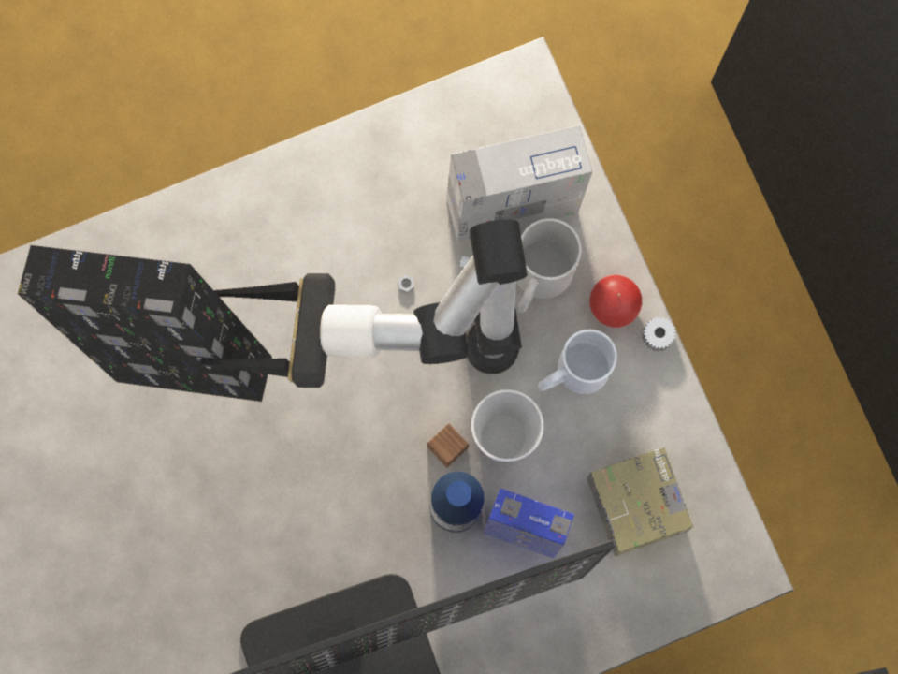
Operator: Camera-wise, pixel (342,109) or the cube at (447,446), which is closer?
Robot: That would be the cube at (447,446).
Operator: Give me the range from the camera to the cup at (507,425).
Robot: It's 2.79 meters away.
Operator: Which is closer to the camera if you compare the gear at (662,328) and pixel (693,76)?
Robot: The gear at (662,328) is nearer.
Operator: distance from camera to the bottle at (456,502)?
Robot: That's 2.64 meters.
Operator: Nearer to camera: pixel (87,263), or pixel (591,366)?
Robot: Pixel (87,263) is nearer.
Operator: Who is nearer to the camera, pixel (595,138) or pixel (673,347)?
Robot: Pixel (673,347).
